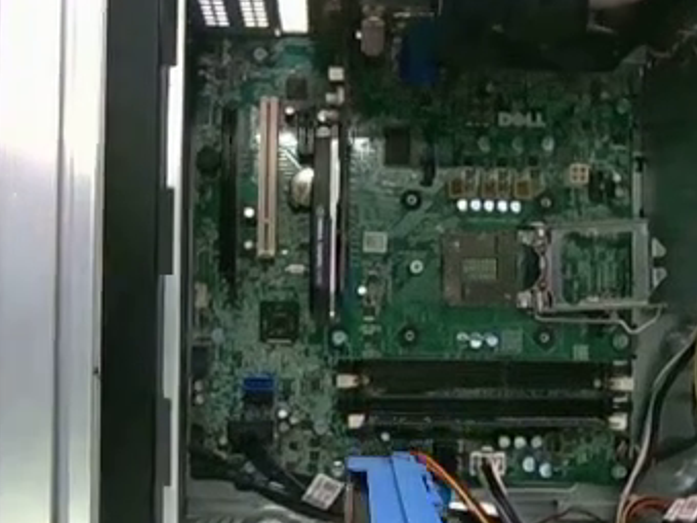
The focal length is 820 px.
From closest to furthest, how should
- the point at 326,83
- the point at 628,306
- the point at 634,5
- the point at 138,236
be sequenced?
the point at 138,236 → the point at 634,5 → the point at 628,306 → the point at 326,83

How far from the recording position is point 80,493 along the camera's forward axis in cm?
44.9

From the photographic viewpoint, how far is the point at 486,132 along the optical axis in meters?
0.460

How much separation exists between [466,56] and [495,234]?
3.98 inches

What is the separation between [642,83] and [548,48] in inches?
4.26

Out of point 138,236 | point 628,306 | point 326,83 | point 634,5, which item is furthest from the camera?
point 326,83

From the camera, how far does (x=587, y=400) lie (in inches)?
17.14

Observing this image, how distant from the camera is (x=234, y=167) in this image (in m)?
0.447

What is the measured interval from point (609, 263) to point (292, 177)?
7.13 inches

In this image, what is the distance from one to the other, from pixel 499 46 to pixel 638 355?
0.628 ft

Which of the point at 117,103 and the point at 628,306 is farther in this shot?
the point at 628,306

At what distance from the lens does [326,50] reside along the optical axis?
45.9 cm

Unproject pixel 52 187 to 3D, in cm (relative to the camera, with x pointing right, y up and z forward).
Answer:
(-16.9, 4.1, 47.1)

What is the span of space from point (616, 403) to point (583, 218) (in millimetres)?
102

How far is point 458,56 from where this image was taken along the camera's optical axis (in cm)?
39.8

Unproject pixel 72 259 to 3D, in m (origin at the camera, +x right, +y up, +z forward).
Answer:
(-0.157, 0.001, 0.467)

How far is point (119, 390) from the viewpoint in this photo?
284mm

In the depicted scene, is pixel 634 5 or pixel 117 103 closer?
pixel 117 103

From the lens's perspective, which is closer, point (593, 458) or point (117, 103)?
point (117, 103)

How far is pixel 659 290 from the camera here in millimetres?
428

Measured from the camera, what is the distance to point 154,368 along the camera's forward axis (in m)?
0.287

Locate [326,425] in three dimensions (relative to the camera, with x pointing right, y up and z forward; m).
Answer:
(-0.012, -0.088, 0.433)

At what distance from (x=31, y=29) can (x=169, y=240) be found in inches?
9.96
